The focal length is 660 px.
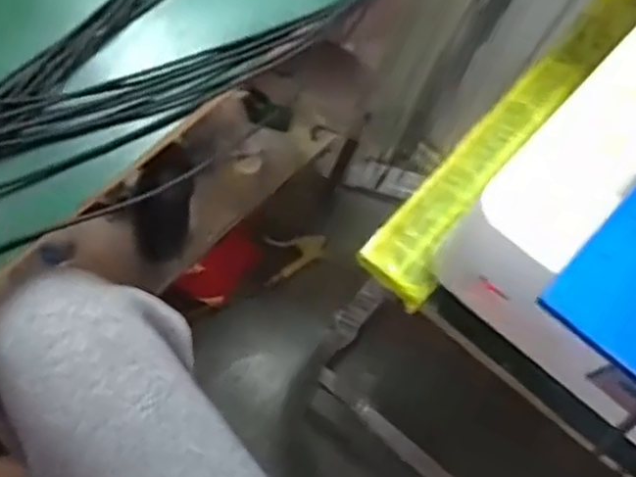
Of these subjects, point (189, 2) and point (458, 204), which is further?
point (458, 204)

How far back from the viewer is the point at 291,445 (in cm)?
109.8

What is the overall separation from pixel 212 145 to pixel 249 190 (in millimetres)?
88

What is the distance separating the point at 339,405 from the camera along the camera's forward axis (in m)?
1.071

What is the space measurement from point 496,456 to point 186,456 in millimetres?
706

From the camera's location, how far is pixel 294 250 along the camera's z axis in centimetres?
128.9

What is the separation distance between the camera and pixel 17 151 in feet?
1.512

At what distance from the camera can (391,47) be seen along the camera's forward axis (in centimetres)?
106.8

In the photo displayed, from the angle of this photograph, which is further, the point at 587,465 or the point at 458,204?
the point at 587,465

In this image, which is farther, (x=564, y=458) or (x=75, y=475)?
(x=564, y=458)

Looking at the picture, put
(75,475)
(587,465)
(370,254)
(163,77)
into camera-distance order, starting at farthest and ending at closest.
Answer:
(587,465) > (370,254) > (163,77) > (75,475)

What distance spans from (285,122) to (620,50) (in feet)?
1.583

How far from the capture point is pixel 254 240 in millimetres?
1280

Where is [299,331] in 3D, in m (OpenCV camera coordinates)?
(-0.041, 0.180, 1.260)

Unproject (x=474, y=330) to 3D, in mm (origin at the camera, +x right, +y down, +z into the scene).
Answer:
(148, 94, 688)

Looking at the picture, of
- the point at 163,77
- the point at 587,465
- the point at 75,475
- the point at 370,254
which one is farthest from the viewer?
the point at 587,465

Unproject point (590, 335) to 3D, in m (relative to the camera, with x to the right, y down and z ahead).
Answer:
(0.191, 0.074, 0.523)

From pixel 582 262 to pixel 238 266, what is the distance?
810 millimetres

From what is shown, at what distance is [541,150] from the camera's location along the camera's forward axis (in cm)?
61.8

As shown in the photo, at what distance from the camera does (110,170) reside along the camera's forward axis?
481mm

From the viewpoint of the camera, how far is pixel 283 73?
1056 mm

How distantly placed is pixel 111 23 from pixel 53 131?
0.106 m

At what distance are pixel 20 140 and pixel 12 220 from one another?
0.062 m
